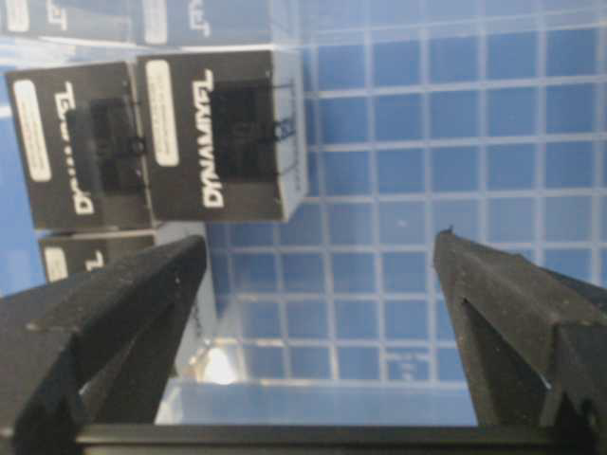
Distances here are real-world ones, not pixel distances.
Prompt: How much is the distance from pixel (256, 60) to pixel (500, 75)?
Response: 4.0 inches

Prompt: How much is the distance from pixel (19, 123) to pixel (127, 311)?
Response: 5.4 inches

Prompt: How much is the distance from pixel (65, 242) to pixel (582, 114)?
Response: 7.9 inches

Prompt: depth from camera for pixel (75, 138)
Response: 8.4 inches

